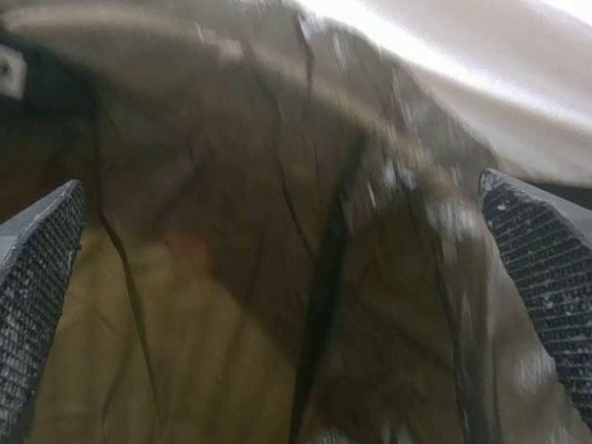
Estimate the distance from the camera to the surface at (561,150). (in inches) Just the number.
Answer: 16.4
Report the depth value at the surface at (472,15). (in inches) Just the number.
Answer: 15.3
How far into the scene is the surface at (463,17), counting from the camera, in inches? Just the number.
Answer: 15.3
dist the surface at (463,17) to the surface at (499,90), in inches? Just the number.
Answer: 2.1
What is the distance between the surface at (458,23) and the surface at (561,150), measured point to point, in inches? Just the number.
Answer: 4.7
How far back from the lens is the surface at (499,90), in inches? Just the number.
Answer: 15.8
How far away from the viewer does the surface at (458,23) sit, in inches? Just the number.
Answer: 15.4
